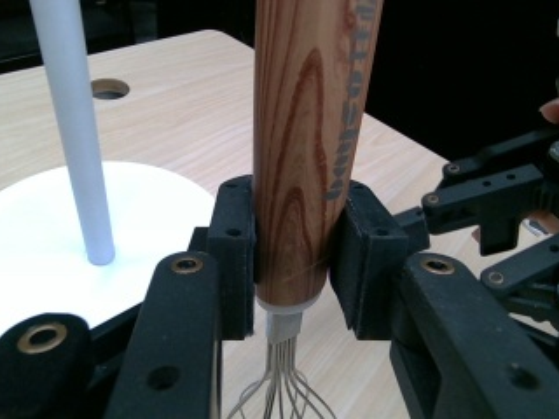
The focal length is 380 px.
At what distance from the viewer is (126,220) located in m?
0.299

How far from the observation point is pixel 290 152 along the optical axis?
0.082 m

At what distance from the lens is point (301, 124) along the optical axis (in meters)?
0.079

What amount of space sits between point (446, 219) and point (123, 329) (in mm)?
151

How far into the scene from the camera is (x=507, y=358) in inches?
2.14

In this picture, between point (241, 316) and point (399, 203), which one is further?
point (399, 203)

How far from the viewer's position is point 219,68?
52.8 cm

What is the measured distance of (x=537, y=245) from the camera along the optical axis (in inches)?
5.80

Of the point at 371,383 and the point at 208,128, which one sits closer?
the point at 371,383

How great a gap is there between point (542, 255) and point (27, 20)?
1.195m

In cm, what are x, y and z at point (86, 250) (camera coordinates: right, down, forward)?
(-13.5, 2.9, 26.0)

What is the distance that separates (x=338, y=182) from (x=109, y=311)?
0.214 meters

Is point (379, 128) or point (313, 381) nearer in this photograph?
point (313, 381)

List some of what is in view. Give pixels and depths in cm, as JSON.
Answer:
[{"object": "handle", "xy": [308, 131], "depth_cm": 7.9}]

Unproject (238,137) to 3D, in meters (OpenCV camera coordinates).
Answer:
(-0.046, -0.081, 0.424)

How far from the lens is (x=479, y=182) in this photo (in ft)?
0.565

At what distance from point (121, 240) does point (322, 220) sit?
0.236 metres

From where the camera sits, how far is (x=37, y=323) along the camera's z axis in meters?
0.061
